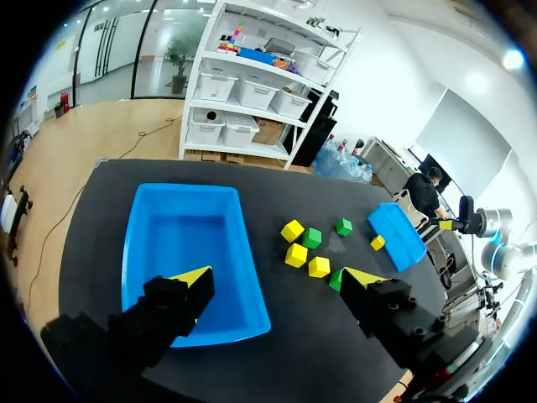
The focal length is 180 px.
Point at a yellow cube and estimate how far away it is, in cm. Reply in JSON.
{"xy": [297, 253], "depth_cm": 30.6}
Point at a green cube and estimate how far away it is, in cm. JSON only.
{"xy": [312, 238], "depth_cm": 34.6}
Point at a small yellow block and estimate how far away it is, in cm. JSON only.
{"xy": [320, 264], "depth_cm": 30.9}
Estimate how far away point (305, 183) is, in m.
0.521
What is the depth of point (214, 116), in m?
1.210
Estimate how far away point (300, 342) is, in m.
0.221
